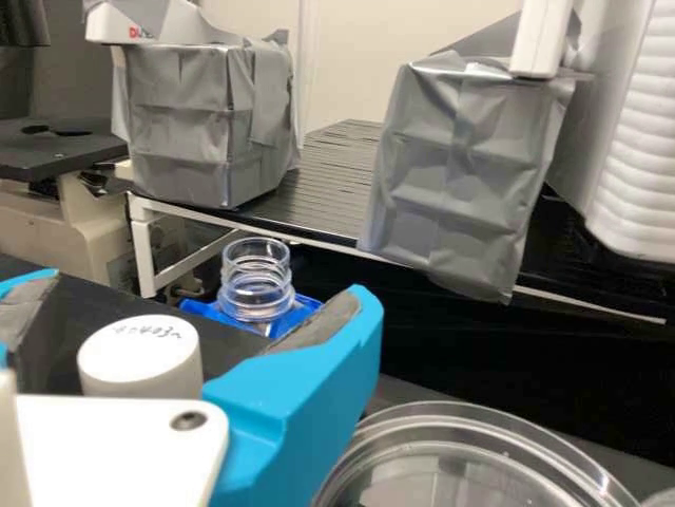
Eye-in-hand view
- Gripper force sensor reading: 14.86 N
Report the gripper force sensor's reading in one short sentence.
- The gripper force sensor reads 14.86 N.
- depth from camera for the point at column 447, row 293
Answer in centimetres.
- Depth: 52.0 cm.
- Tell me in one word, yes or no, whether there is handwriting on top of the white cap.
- Yes
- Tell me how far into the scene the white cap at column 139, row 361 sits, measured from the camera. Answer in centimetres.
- Somewhere near 14.8 cm.
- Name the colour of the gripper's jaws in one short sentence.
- The gripper's jaws are bright blue with dark grey pads.
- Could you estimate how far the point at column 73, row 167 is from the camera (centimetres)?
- 38.2 cm from the camera.
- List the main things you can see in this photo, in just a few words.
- Gripper jaws, white cap, clear bottle, clear round dish, silvery-grey wrapped objects, black slatted shelf
